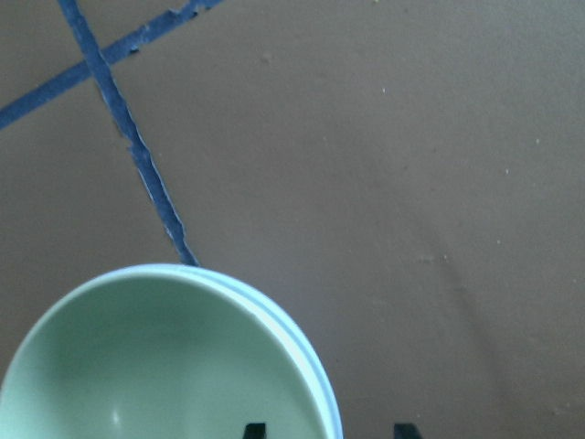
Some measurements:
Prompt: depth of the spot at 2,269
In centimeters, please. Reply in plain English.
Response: Close to 23.0cm.

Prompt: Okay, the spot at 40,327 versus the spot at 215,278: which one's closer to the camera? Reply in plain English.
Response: The spot at 40,327 is closest.

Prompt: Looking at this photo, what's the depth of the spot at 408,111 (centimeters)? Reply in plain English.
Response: Close to 20.5cm.

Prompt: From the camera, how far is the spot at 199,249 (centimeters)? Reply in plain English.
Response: 21.8cm, roughly.

